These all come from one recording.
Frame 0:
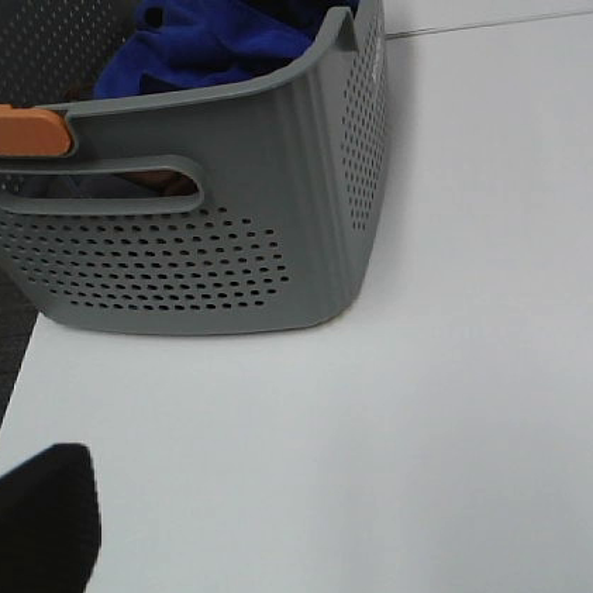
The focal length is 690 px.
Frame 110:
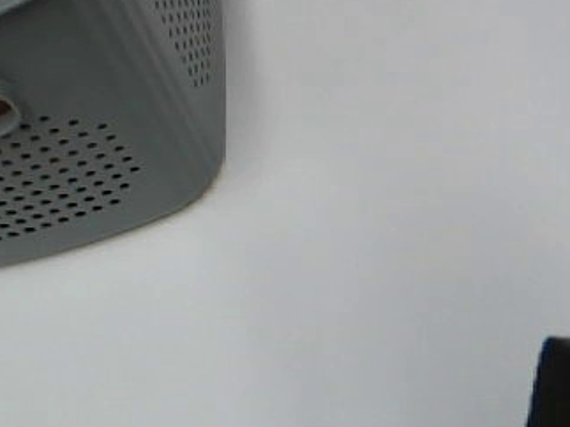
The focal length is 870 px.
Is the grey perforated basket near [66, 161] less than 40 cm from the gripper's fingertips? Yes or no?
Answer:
yes
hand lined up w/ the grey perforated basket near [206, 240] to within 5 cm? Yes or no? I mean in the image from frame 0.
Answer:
no
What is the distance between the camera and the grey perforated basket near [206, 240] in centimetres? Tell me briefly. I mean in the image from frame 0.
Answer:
The grey perforated basket near [206, 240] lies at roughly 38.7 cm from the camera.
